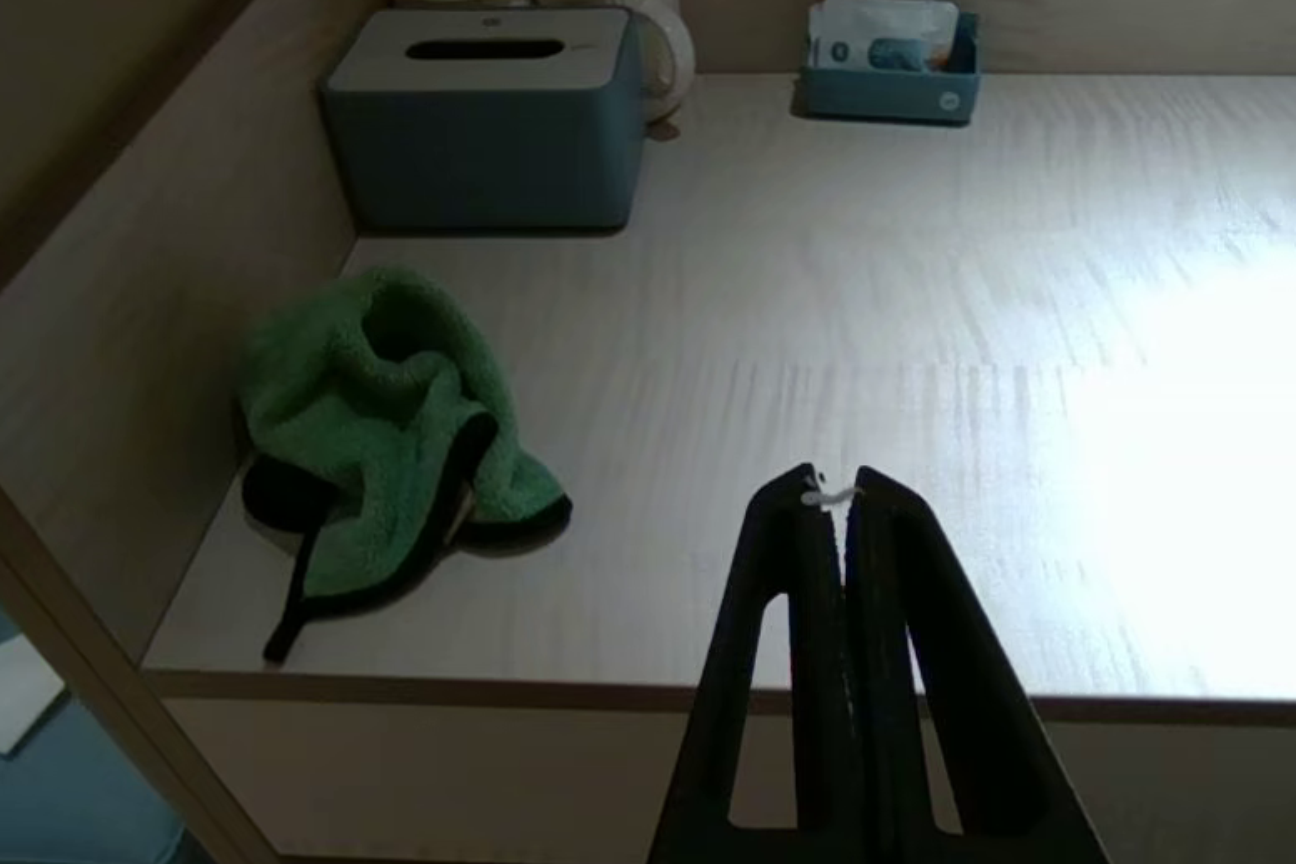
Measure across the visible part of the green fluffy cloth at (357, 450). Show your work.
Real size ≈ 13.1 cm
Edge pixels: (291, 308), (418, 580)
Size in pixels = √((418 - 291)² + (580 - 308)²) = 300 px
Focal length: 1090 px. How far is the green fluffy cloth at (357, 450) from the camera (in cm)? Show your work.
Distance from the camera = focal length · real size / size in pixels = 1090 · 13.1 / 300 = 47.6 cm
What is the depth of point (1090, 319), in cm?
57.6
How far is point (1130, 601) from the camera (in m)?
0.448
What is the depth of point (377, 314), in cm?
46.0
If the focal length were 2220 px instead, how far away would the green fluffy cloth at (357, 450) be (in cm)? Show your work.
Distance from the camera = focal length · real size / size in pixels = 2220 · 13.1 / 300 = 96.9 cm
